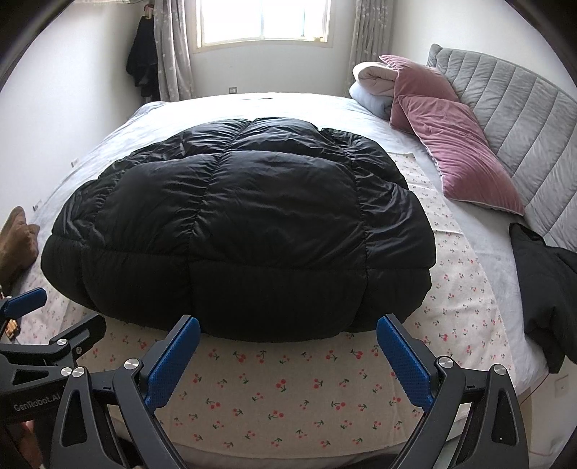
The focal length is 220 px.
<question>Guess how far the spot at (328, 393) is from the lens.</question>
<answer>244 millimeters</answer>
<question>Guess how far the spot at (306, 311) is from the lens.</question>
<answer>219 millimeters</answer>
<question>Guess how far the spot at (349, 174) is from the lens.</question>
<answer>260 millimeters</answer>
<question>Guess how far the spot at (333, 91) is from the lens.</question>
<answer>2055 millimeters</answer>
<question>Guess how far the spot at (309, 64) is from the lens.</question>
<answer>1805 millimeters</answer>
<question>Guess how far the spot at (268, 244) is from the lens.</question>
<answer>207 millimeters</answer>
